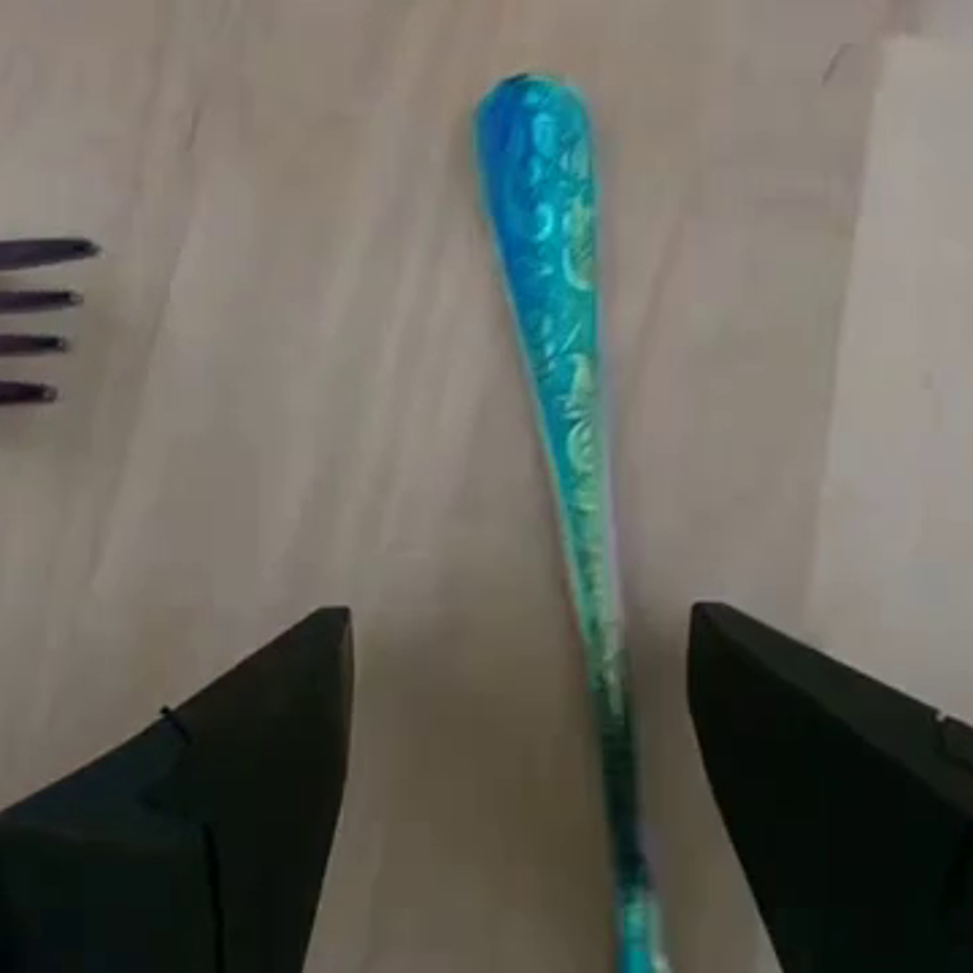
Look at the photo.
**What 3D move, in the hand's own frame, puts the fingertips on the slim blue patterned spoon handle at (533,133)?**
Right 0.3 cm, up 6.0 cm, forward 3.5 cm.

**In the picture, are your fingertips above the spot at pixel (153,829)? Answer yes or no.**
Yes.

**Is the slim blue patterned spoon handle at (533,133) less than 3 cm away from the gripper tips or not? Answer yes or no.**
No.

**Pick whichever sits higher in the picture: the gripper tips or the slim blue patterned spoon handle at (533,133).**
The slim blue patterned spoon handle at (533,133).

